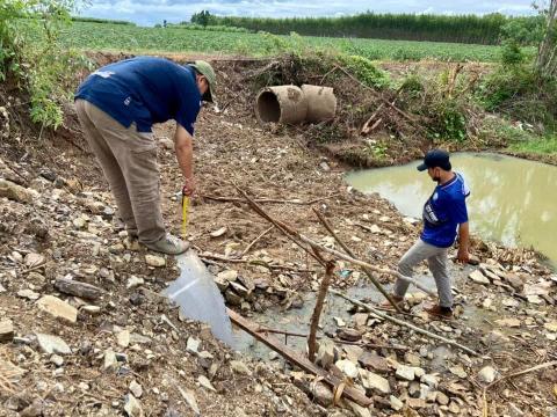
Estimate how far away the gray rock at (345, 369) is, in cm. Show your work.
Endpoints: (336, 361), (358, 374)
Physical size ~ 19.2 cm
Apparent size = sqrt((358 - 336)**2 + (374 - 361)**2) = 26 px
Focal length ~ 510 px
Depth = focal length * physical size / apparent size = 510 * 19.2 / 26 = 376.6 cm
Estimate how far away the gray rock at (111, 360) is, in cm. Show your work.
Endpoints: (109, 348), (109, 368)
Physical size ~ 10.1 cm
Apparent size = 368 - 348 = 20 px
Depth = focal length * physical size / apparent size = 510 * 10.1 / 20 = 257.6 cm
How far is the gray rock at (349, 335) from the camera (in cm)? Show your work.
Endpoints: (337, 333), (362, 335)
Physical size ~ 21.9 cm
Apparent size = sqrt((362 - 337)**2 + (335 - 333)**2) = 25 px
Depth = focal length * physical size / apparent size = 510 * 21.9 / 25 = 446.8 cm
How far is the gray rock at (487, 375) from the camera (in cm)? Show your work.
Endpoints: (477, 373), (497, 373)
Physical size ~ 16.0 cm
Apparent size = 497 - 477 = 20 px
Depth = focal length * physical size / apparent size = 510 * 16.0 / 20 = 408.0 cm
